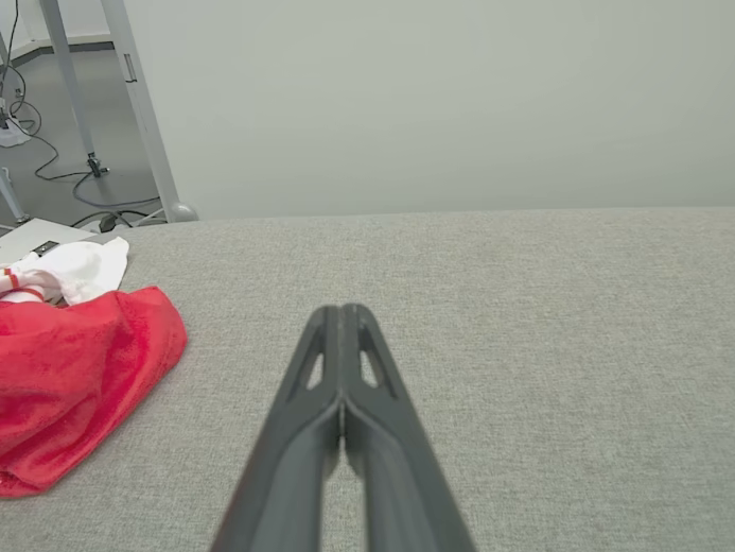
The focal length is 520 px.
- lens-to-pixel 35,216 distance (cm): 112.9
- pixel 698,323 depth value (cm): 30.4
- further back: pixel 178,482 or pixel 554,121: pixel 554,121
- camera depth of pixel 663,68 (cm): 54.2
- pixel 425,50 z distance from camera (cm): 54.9
- lens-to-pixel 86,170 distance (cm): 131.0
- d(pixel 663,68, pixel 698,323) (cm): 35.3
